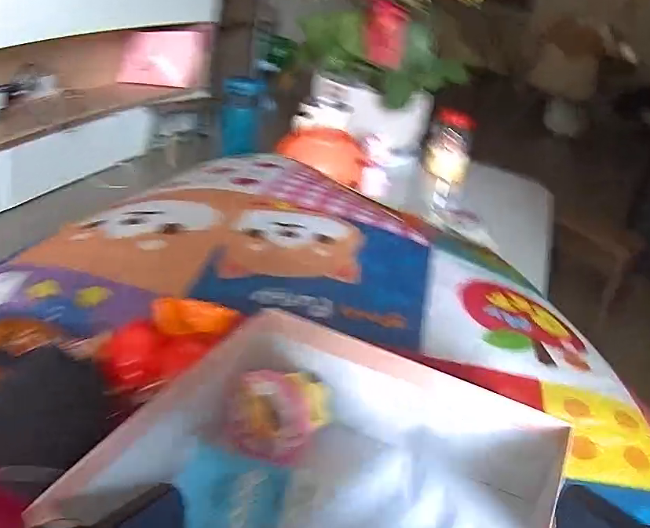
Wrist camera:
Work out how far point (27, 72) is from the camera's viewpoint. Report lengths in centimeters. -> around 197.8 centimeters
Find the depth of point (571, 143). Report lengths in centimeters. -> around 389.9 centimeters
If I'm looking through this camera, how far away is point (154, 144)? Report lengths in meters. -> around 2.345 meters
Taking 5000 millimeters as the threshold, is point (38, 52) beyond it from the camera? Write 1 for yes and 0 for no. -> 0
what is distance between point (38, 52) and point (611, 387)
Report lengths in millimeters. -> around 2287 millimeters
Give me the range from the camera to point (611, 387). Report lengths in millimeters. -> around 441 millimeters
